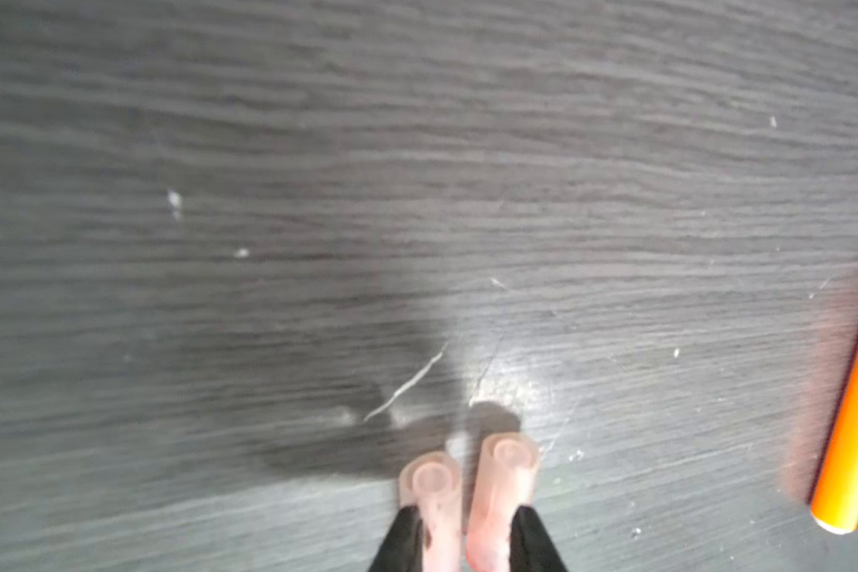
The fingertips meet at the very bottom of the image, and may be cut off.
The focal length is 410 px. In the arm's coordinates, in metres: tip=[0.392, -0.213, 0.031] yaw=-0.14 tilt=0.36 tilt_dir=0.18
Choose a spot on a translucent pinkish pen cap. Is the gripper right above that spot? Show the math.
Translucent pinkish pen cap: pixel (507, 464)
Spot straight below the gripper: (450, 511)
Gap right in the picture ≈ 0.015 m
Gap up in the picture ≈ 0.008 m
Picture right, in the arm's axes = (cos(yaw), sin(yaw)) = (cos(-0.14), sin(-0.14)) = (0.990, -0.140)
Picture up, in the arm's axes = (-sin(yaw), cos(yaw)) = (0.140, 0.990)
Move = gap right × picture right + gap up × picture up = 0.015 × (0.990, -0.140) + 0.008 × (0.140, 0.990) = (0.016, 0.006) m
New position = tip + move = (0.392, -0.213) + (0.016, 0.006) = (0.408, -0.207) m
Distance to move = √(0.016² + 0.006²) = 0.017 m
Lined up (within 0.02 m)? 0.017 < 0.02, so yes
